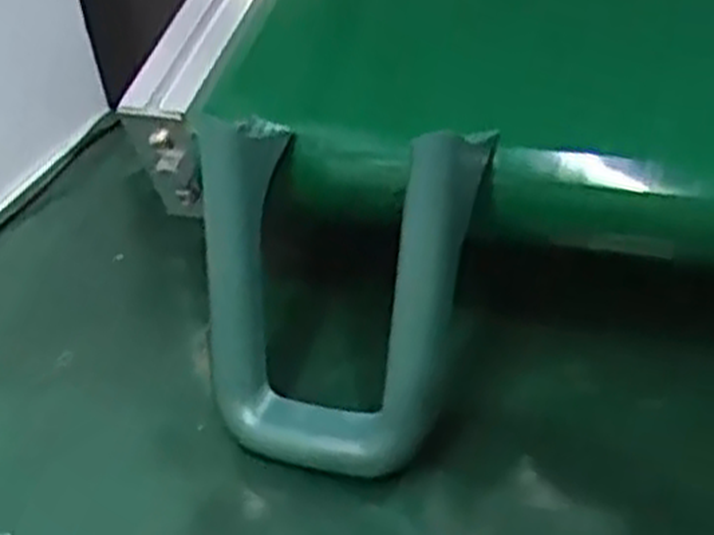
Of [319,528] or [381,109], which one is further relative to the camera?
[381,109]

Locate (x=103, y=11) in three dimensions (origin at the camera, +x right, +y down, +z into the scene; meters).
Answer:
(-0.277, -0.280, 1.090)

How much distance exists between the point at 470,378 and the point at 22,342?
265 millimetres

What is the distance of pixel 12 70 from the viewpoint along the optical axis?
0.720 m

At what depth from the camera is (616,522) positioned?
0.426 m

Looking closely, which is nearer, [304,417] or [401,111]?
[304,417]

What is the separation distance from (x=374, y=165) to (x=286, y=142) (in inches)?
1.77

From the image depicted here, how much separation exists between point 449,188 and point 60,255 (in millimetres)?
321

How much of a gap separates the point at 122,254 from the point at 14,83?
0.639 ft

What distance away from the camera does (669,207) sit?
43.3 centimetres

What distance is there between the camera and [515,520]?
428 millimetres

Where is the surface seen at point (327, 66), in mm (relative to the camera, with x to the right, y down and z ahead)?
(-42, -286, 1424)

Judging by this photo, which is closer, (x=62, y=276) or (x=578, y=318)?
(x=578, y=318)

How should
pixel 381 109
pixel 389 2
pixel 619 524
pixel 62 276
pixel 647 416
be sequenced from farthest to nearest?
1. pixel 381 109
2. pixel 389 2
3. pixel 62 276
4. pixel 647 416
5. pixel 619 524

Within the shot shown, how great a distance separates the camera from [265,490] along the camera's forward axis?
45.3 cm

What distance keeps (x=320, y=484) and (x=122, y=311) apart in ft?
0.609

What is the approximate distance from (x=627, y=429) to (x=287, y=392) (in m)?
0.160

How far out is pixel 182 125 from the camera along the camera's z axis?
1.638 ft

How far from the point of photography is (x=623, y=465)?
0.445 metres

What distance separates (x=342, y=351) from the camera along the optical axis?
505 millimetres

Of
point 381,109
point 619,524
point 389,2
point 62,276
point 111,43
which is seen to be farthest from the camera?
point 381,109

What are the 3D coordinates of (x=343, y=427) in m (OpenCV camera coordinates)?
(-0.006, 0.073, 0.453)

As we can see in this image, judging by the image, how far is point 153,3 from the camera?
1055mm
